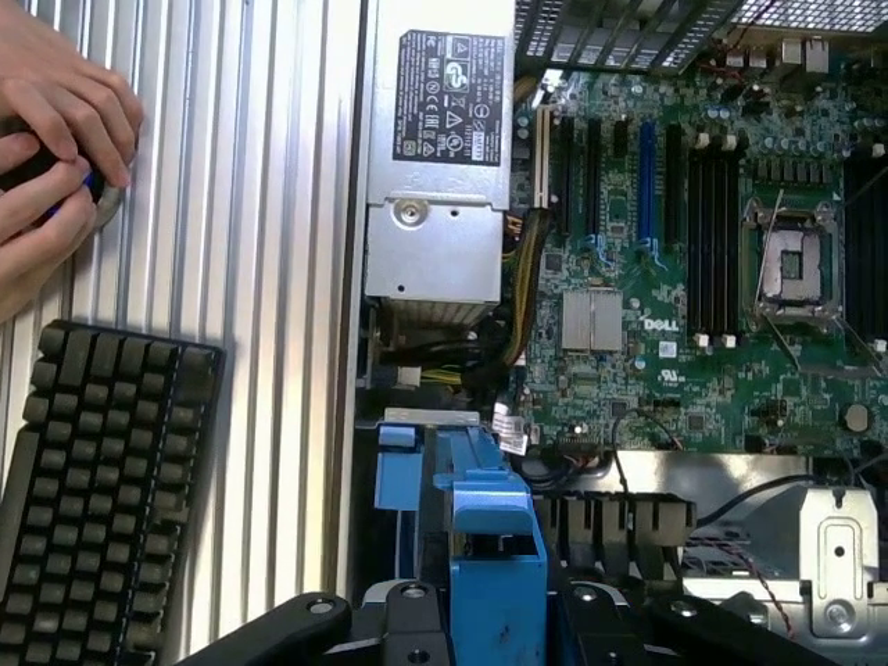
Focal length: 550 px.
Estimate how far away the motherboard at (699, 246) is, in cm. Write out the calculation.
Physical size: about 28.5 cm
Edge pixels: (699, 71), (699, 450)
Apparent size = 450 - 71 = 379 px
Distance from the camera = focal length * physical size / apparent size = 550 * 28.5 / 379 = 41.4 cm
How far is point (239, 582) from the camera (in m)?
0.400
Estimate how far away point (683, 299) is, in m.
0.400
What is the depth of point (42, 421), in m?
0.360
